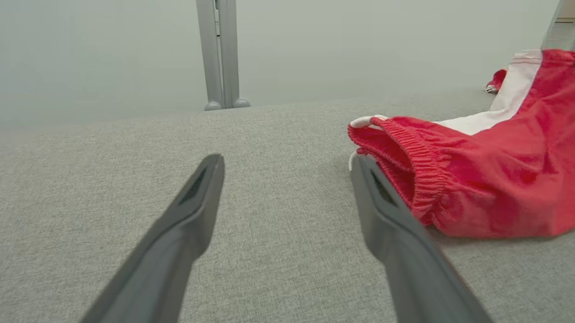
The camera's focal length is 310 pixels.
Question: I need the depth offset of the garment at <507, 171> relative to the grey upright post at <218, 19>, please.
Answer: That's about -409 millimeters.

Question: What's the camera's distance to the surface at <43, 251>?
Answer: It's roughly 203 millimeters from the lens.

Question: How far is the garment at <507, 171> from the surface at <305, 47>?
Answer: It comes to 579 millimeters.

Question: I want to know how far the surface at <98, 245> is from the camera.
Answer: 209 millimeters from the camera.

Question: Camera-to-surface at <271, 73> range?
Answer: Around 722 millimeters.

